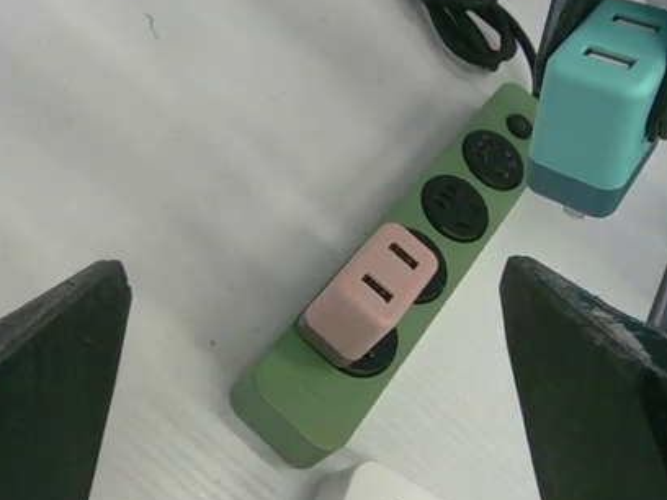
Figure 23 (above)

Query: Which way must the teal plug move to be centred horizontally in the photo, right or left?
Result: left
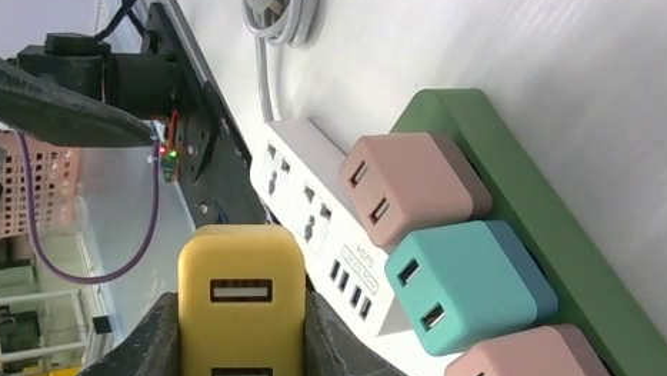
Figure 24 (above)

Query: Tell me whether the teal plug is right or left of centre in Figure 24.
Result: right
